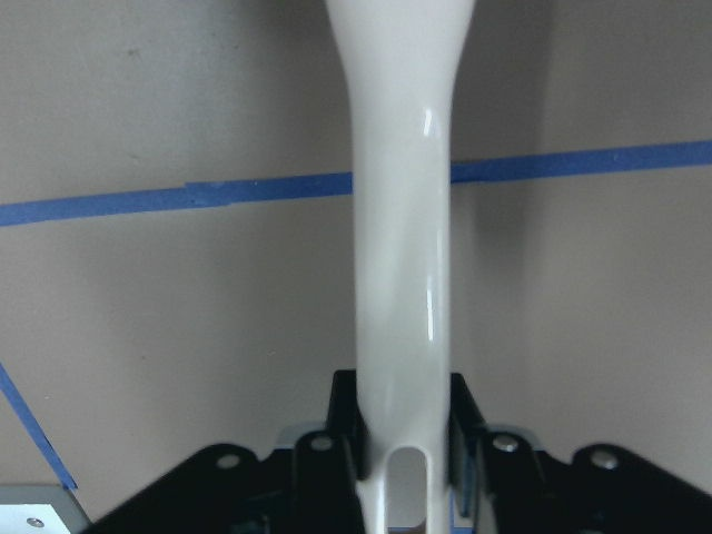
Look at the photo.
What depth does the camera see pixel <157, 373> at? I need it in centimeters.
27.6
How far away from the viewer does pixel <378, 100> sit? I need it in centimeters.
12.1
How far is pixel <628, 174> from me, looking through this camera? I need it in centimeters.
20.5
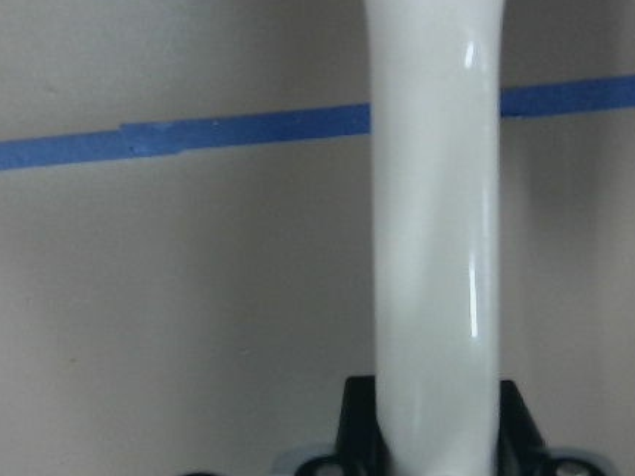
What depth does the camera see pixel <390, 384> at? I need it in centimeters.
13.0
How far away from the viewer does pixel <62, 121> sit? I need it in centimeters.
22.3
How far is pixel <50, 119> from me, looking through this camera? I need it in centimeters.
22.4
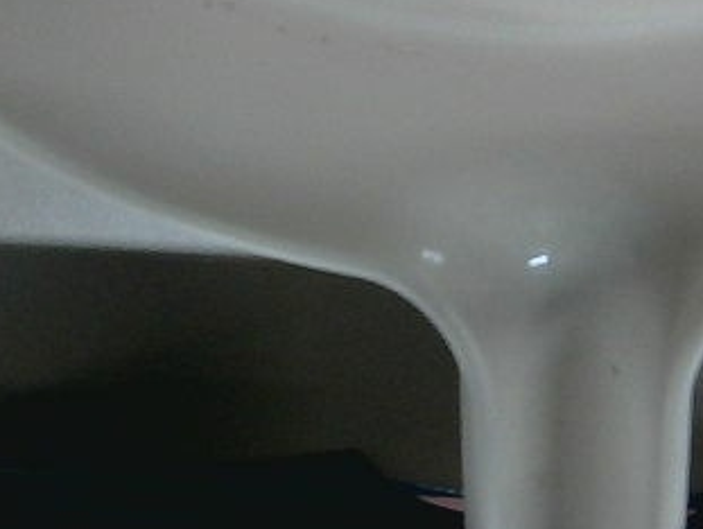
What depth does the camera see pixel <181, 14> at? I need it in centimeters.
17.7
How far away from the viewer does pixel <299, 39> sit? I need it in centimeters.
17.9
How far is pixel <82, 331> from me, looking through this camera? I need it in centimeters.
27.8
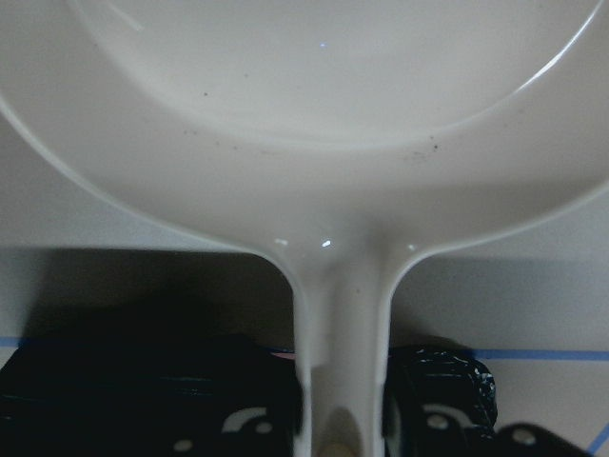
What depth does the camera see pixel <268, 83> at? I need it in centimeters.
17.2
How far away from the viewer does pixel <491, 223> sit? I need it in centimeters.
13.8
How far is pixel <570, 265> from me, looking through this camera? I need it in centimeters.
24.7
